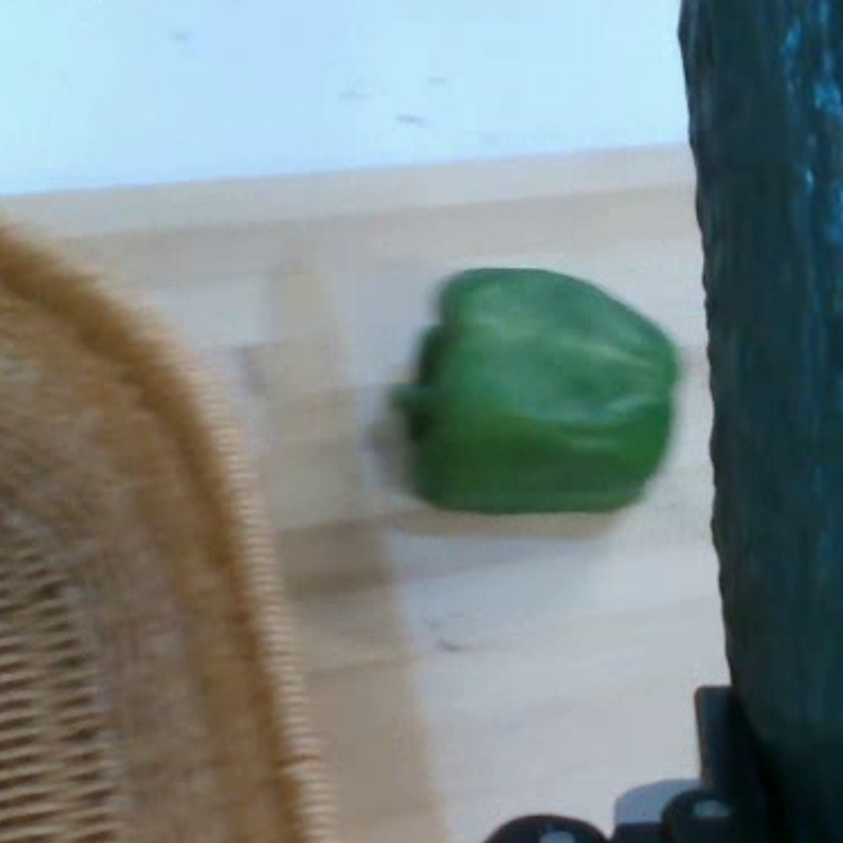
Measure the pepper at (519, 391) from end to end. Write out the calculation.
Real span: about 8.8 cm
Edges: (395, 391), (672, 391)
Apparent span = 672 - 395 = 277 px
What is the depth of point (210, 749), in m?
0.359
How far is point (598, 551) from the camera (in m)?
0.445
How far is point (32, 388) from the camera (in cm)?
39.0
